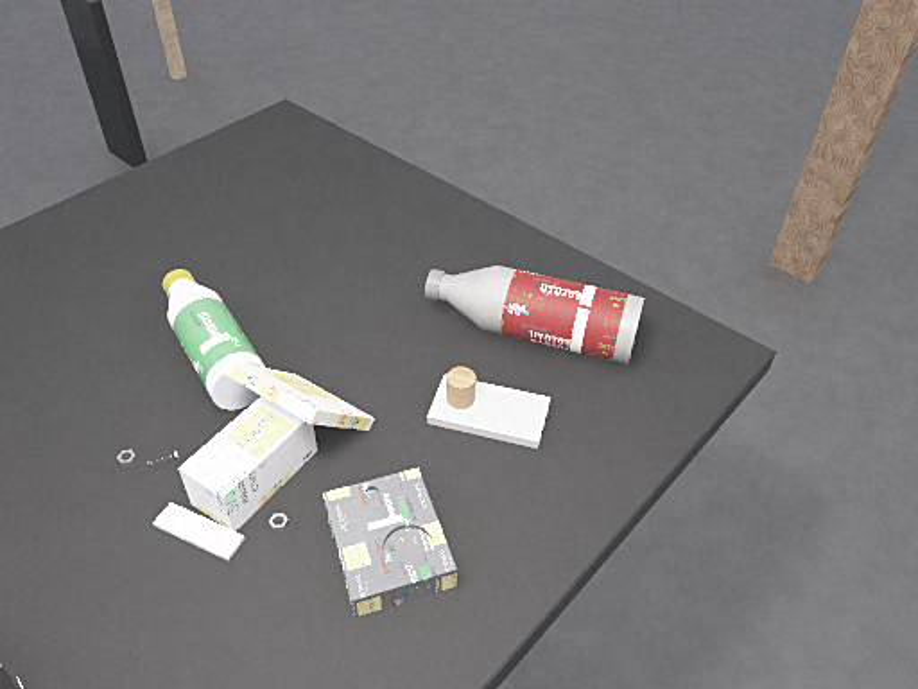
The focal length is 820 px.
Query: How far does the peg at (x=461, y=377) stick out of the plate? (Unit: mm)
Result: 28
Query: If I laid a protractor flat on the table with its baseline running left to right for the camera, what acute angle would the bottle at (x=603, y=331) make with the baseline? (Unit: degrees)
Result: 18
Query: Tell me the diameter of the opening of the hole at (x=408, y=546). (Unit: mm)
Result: 38
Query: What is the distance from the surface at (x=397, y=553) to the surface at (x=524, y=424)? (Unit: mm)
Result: 171
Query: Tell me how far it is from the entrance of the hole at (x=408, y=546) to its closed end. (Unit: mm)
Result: 5
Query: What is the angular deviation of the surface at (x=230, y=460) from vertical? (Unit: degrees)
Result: 90
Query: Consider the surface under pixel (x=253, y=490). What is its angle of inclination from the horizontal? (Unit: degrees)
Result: 90
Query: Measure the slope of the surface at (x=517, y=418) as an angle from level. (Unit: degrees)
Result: 0
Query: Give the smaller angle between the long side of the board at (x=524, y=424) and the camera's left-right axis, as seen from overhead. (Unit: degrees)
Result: 16
